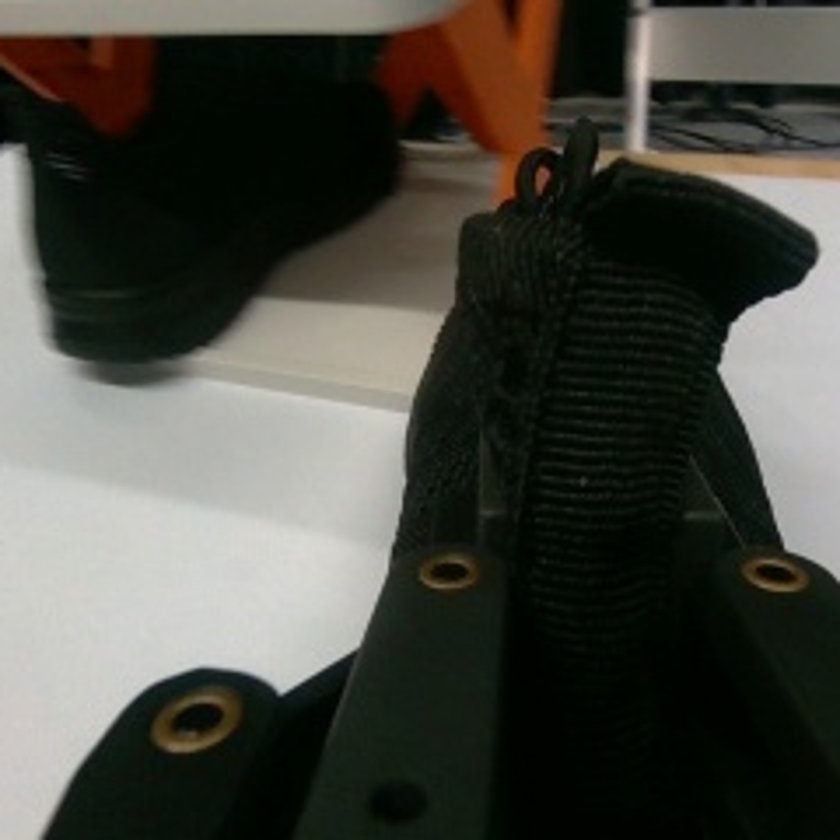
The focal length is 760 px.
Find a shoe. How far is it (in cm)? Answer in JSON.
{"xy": [176, 204], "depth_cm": 36.5}
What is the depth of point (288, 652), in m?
0.26
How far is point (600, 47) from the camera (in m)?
1.94
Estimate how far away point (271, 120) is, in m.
0.41
